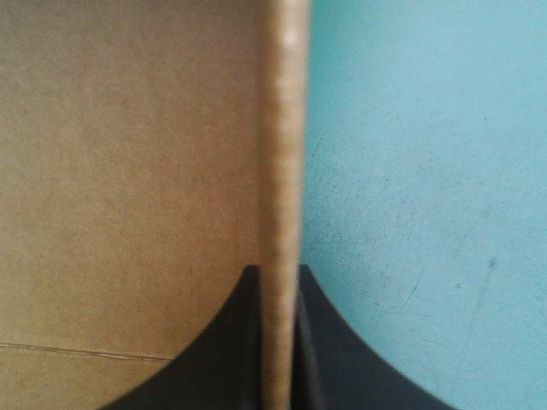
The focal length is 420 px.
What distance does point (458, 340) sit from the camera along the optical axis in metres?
0.370

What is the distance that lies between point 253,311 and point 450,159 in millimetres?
379

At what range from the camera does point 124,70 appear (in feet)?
0.483

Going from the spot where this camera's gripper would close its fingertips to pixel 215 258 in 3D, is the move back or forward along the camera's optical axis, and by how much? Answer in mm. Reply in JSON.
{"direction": "forward", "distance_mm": 40}

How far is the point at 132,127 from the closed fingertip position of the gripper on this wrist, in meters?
0.080

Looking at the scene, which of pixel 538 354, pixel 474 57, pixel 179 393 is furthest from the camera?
pixel 474 57

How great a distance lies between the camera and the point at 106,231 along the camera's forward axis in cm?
16.4

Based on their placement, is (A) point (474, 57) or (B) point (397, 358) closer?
(B) point (397, 358)

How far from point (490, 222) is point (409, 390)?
37.8cm

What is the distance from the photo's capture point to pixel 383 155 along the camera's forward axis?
433mm

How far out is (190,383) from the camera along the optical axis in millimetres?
65

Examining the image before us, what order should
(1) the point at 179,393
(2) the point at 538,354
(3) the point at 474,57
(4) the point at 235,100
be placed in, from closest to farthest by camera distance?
(1) the point at 179,393 → (4) the point at 235,100 → (2) the point at 538,354 → (3) the point at 474,57

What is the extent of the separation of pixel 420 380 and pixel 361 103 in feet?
0.893

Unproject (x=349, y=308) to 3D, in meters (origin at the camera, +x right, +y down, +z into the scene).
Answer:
(0.072, 0.115, 0.392)

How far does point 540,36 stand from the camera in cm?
44.7

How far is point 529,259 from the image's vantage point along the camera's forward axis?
0.381 m

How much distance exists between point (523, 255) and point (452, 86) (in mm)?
181

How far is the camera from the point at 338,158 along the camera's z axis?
0.440 m

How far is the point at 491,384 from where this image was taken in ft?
1.168

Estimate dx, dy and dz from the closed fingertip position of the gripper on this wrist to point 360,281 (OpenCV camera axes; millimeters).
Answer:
(81, 59, 276)

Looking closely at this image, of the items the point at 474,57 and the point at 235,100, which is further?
the point at 474,57

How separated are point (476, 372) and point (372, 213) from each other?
0.161m

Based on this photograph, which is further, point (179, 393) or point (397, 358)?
point (397, 358)

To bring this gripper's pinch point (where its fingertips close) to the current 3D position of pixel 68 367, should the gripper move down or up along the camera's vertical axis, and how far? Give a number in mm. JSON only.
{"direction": "down", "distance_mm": 43}

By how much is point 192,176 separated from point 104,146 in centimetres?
3.4

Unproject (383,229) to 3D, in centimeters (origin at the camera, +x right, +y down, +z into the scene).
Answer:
(10.8, 4.3, 41.0)

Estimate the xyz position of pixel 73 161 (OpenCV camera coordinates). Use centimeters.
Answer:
(-7.3, -0.9, 15.8)
